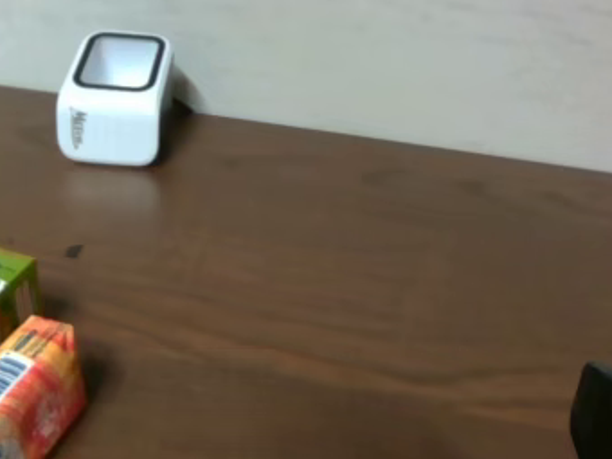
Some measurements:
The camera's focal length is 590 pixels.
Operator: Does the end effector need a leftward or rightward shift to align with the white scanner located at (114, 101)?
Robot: left
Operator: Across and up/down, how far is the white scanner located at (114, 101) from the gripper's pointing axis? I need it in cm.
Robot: left 13, then down 5
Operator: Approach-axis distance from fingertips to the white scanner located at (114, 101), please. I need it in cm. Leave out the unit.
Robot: 40
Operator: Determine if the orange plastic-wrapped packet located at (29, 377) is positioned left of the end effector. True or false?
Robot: true
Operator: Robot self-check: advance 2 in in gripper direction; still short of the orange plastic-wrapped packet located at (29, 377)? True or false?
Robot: true
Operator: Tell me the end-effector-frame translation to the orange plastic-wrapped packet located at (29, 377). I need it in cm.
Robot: left 10, then down 9, then forward 12
